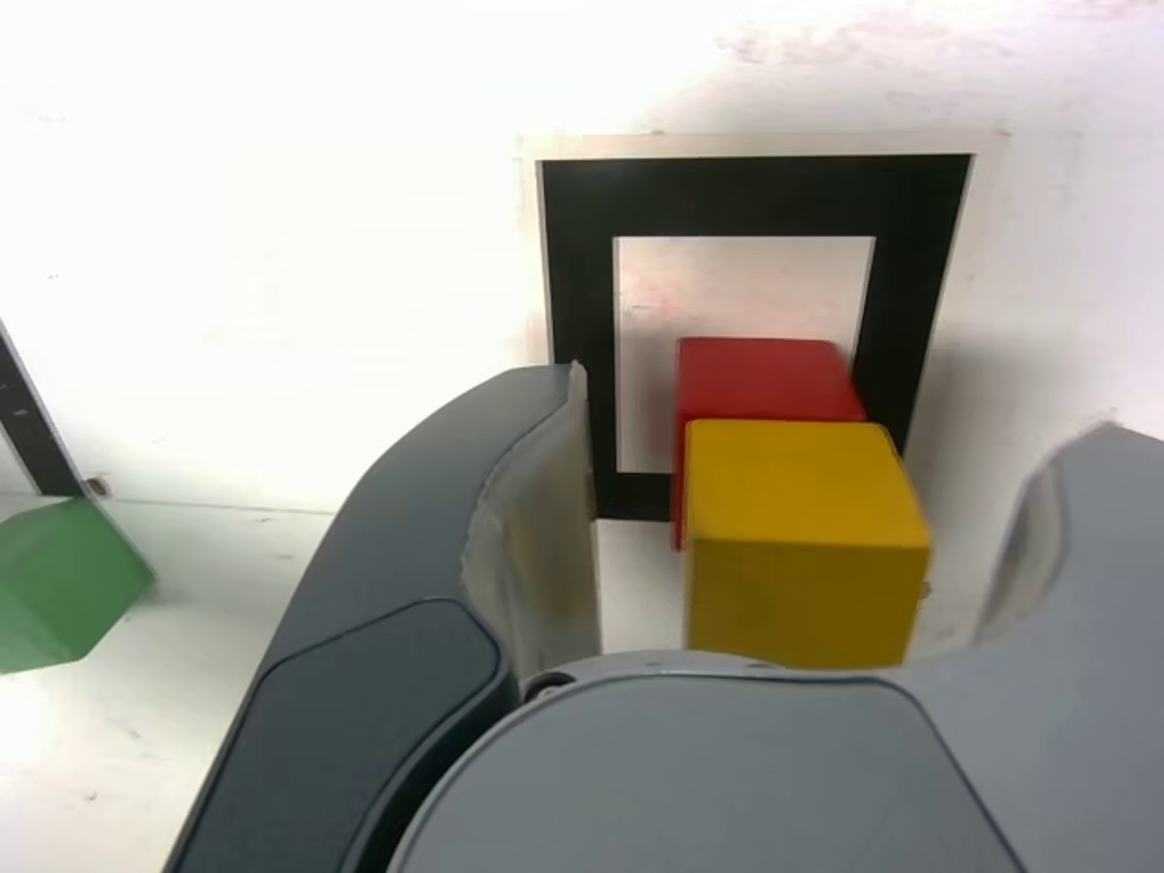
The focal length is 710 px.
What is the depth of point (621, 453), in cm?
20.9
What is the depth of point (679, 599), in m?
0.236
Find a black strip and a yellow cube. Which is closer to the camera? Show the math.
Black strip: pixel (895, 199), depth: about 16.2 cm
Yellow cube: pixel (773, 495), depth: about 12.3 cm
Compare the depths: 12.3 < 16.2
Answer: yellow cube
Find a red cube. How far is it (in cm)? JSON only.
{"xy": [770, 381], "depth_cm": 16.2}
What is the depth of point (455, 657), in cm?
6.9
